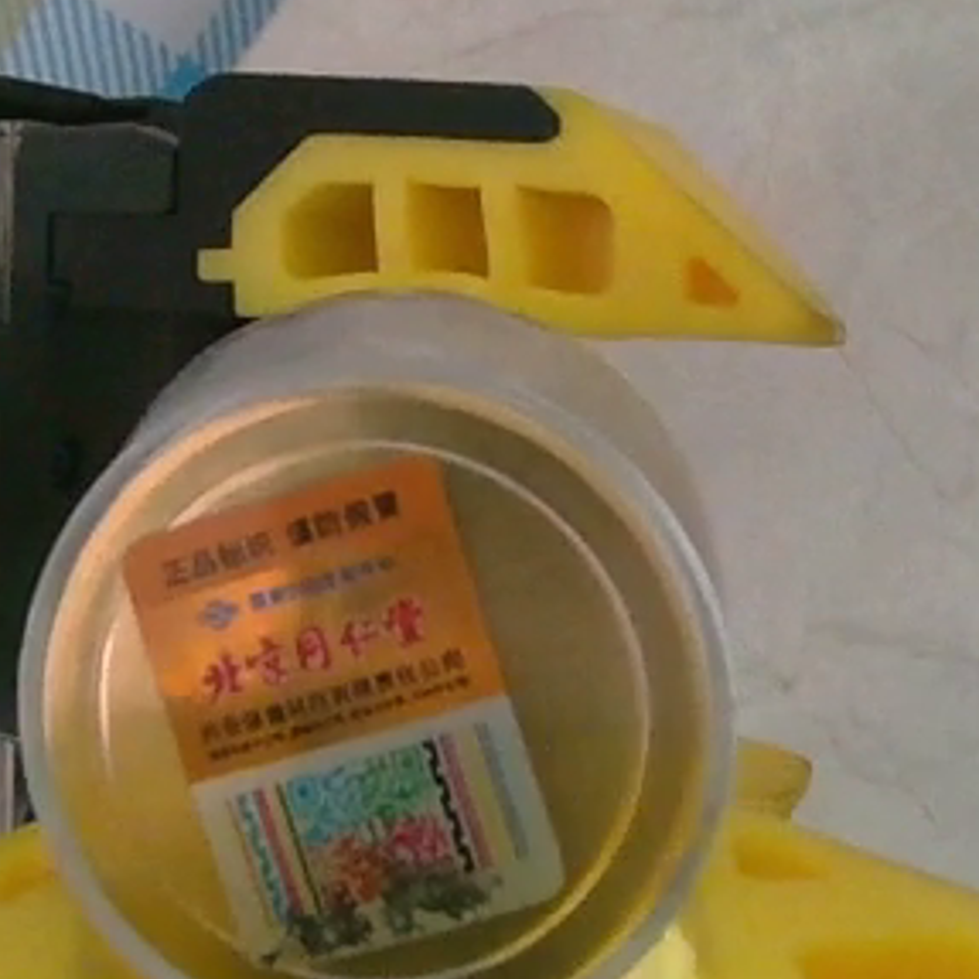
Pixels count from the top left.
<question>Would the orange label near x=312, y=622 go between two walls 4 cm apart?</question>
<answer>Yes.</answer>
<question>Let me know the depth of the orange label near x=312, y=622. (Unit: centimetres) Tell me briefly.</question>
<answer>The orange label near x=312, y=622 lies at roughly 7.4 cm from the camera.</answer>
